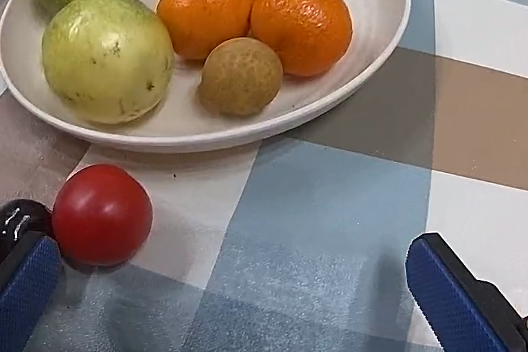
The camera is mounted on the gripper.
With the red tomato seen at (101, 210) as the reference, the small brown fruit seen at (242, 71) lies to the right in the picture.
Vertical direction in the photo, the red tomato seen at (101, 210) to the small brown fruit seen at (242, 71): up.
